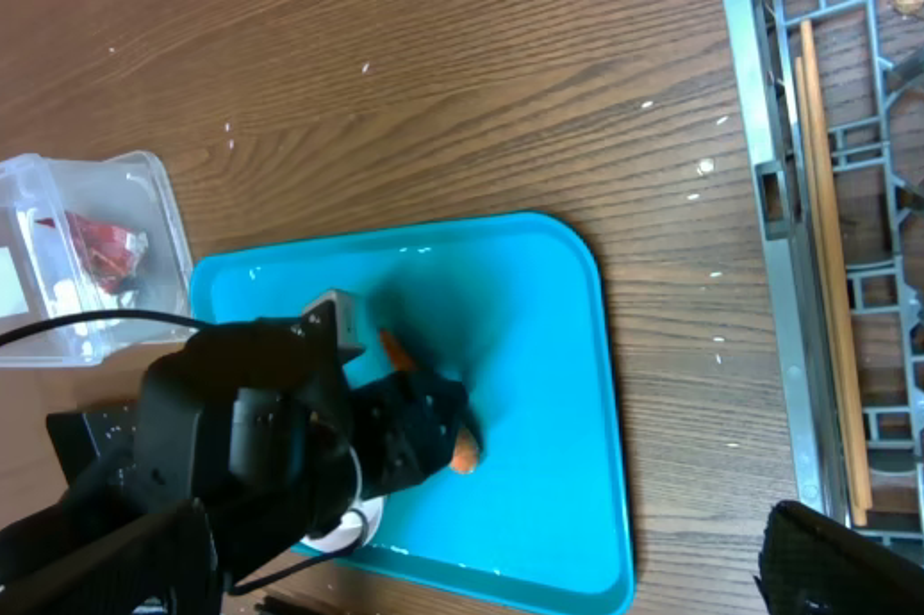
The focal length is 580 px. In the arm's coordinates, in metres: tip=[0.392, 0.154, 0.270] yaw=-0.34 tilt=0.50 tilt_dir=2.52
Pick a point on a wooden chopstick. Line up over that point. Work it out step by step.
Wooden chopstick: pixel (830, 239)
Spot straight below the gripper: (715, 257)
Gap right in the image ≈ 0.053 m
Gap up in the image ≈ 0.020 m
Image right, in the arm's axes = (cos(yaw), sin(yaw)) = (cos(-0.34), sin(-0.34)) = (0.943, -0.333)
Image up, in the arm's axes = (-sin(yaw), cos(yaw)) = (0.333, 0.943)
Move = gap right × image right + gap up × image up = 0.053 × (0.943, -0.333) + 0.020 × (0.333, 0.943) = (0.057, 0.001) m
Target = tip + move = (0.392, 0.154) + (0.057, 0.001) = (0.449, 0.155) m
Length of the move = √(0.057² + 0.001²) = 0.057 m
Already lined up (within 0.02 m)? 0.057 ≥ 0.02, so no
